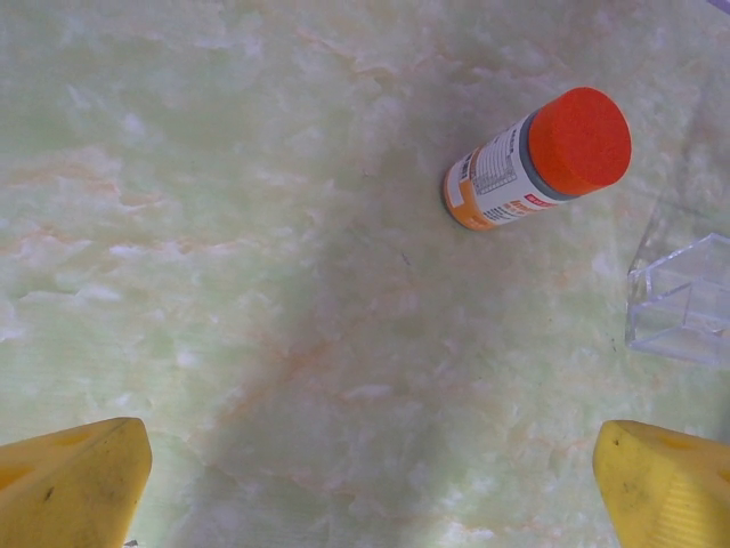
Q: Ignore everything else; how wide is the orange-capped bottle located at (564, 153)? I need it in millimeters. Number only.
A: 48
